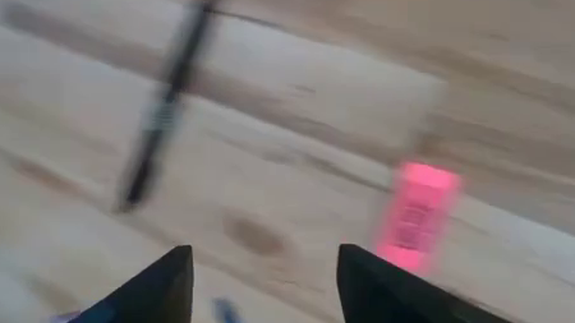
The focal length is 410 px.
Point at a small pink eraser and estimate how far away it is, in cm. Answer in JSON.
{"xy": [429, 184], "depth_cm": 18.8}
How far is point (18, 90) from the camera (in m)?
0.299
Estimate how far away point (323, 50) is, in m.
0.195
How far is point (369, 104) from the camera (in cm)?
19.2
